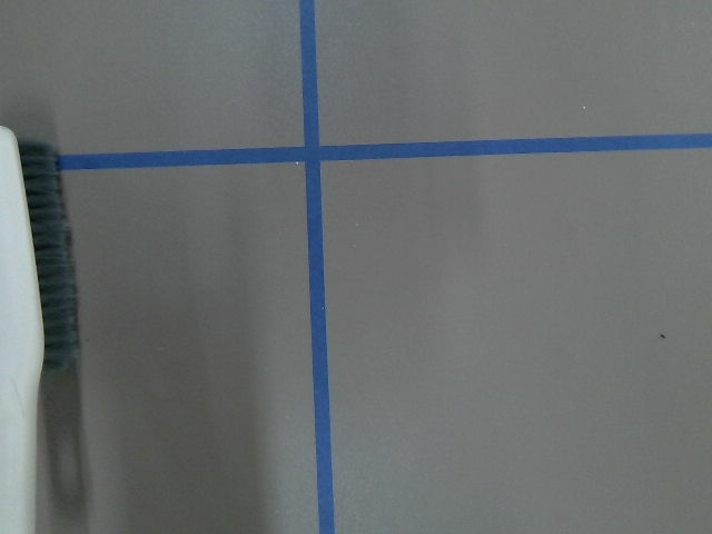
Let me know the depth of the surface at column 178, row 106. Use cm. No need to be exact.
The depth is 34 centimeters.
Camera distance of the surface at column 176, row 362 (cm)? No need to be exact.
It's 33 centimeters away.
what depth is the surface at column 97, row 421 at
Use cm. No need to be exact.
Approximately 33 centimeters.
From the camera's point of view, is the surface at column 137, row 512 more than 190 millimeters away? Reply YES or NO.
YES.
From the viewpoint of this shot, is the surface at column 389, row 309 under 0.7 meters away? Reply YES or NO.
YES.
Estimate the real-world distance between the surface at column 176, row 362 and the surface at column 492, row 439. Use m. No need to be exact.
Roughly 0.21 meters.
